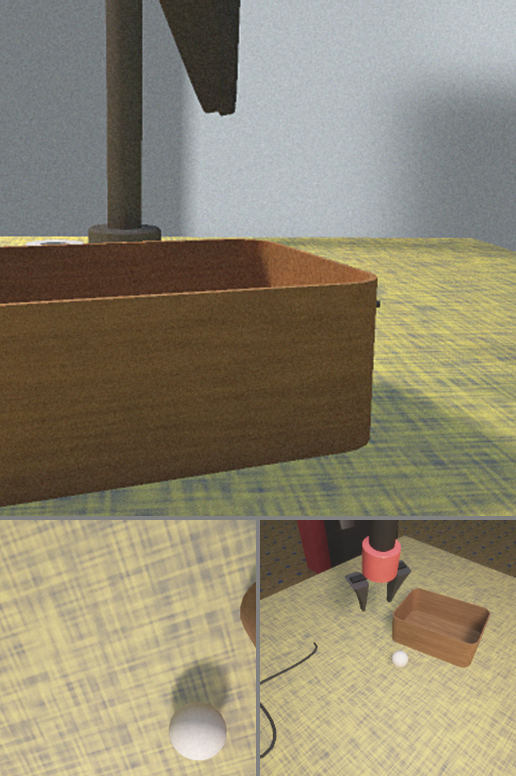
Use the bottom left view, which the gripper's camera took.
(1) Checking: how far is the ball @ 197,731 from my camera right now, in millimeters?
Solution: About 266mm
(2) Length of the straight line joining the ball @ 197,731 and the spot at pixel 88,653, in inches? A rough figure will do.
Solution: About 4in
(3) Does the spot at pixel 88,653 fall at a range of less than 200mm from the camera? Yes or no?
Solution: No
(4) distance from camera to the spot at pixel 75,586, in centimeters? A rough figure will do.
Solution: About 27cm
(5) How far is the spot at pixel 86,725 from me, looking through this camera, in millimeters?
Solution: About 306mm
